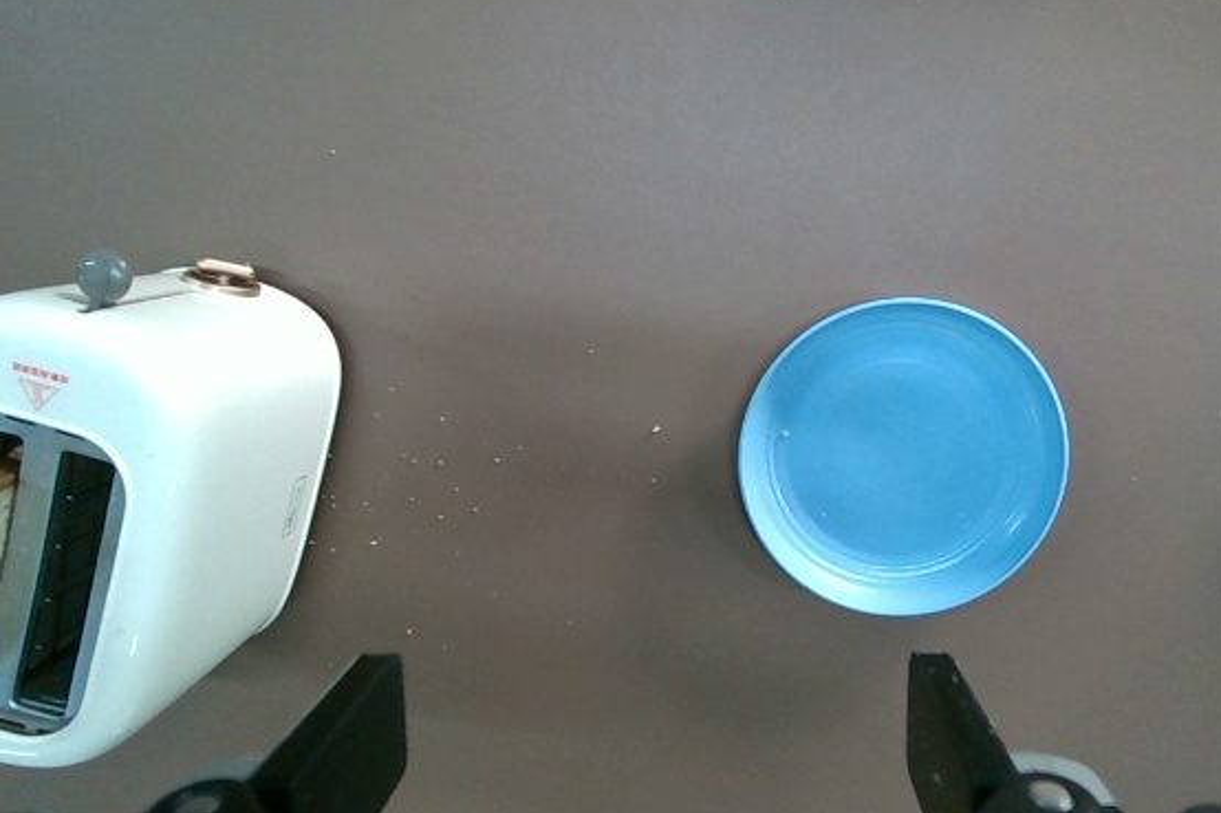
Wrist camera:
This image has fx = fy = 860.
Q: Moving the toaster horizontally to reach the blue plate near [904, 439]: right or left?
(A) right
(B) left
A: (A) right
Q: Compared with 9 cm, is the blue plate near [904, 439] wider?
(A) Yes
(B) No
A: (A) Yes
